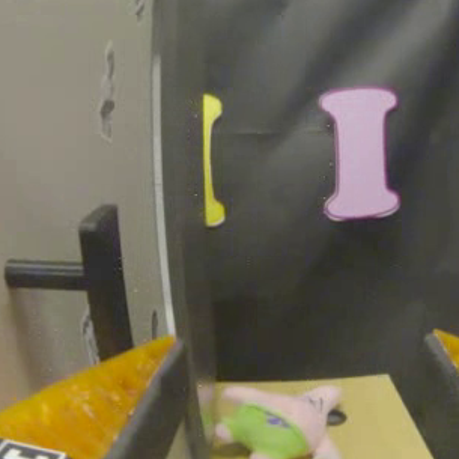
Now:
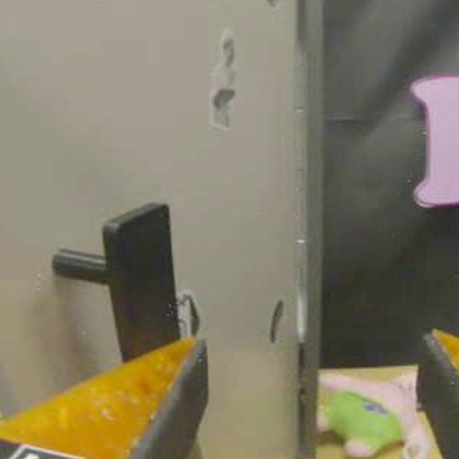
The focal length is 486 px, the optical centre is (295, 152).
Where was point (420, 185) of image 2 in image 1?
[330, 199]
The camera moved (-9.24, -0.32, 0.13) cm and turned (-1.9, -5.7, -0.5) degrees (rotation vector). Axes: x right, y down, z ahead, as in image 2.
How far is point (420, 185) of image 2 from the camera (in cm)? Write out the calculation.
Match in image 1: (330, 199)
Lens distortion: too large to triangulate
Depth ~ 98.6 cm
